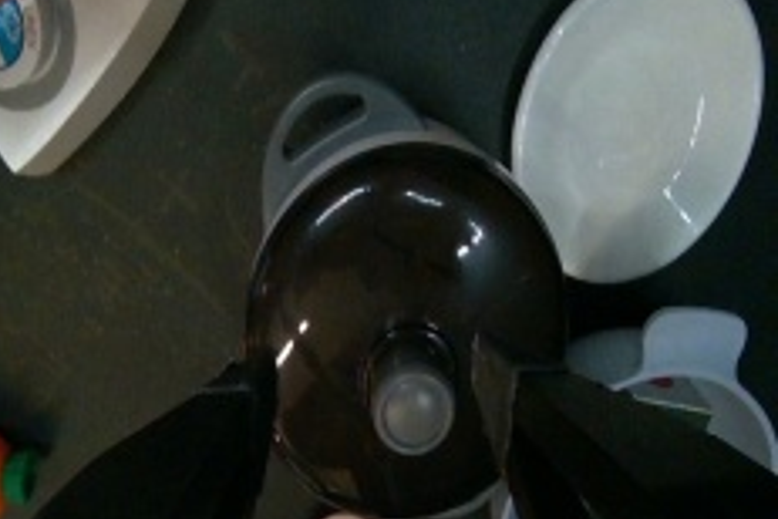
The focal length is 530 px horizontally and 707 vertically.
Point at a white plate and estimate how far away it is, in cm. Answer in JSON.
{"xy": [638, 112], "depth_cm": 21.7}
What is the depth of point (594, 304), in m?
0.247
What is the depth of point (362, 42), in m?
0.209
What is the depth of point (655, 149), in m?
0.222
